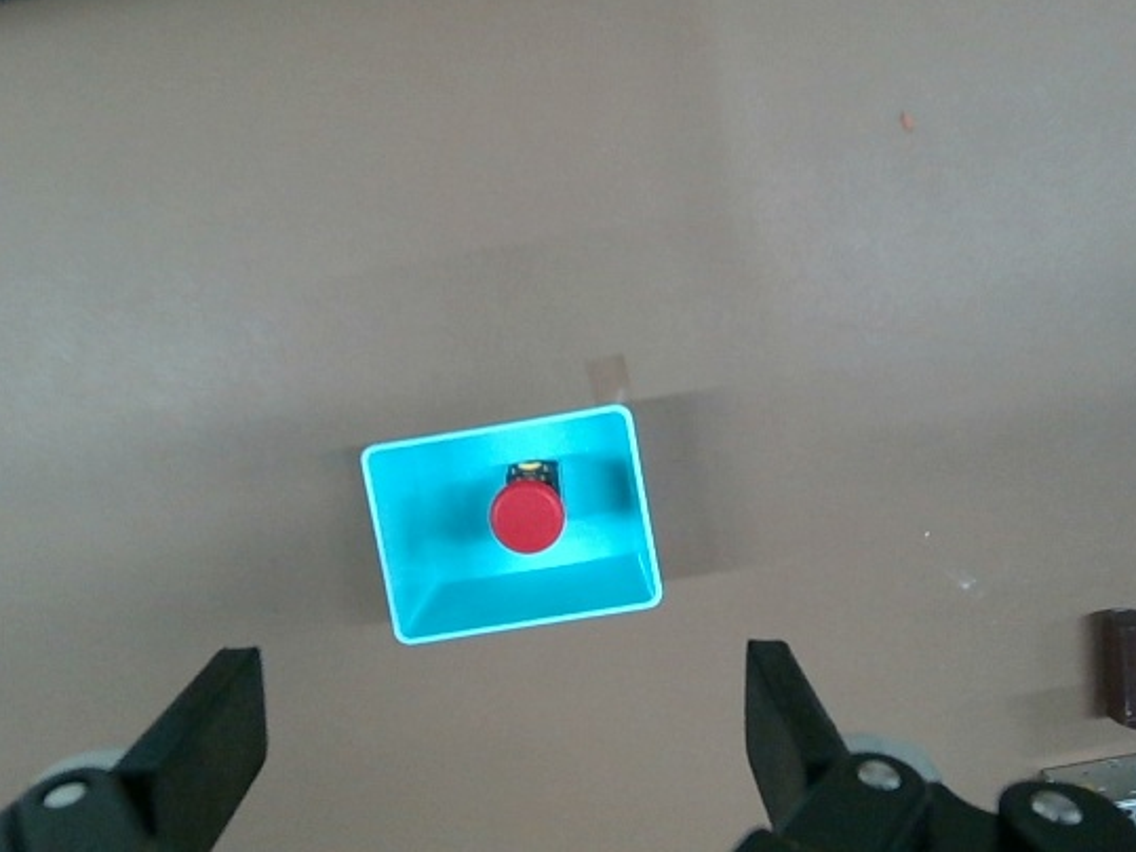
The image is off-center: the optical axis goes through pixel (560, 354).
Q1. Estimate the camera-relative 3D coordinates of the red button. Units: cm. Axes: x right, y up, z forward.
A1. (-1.9, -8.1, 41.2)

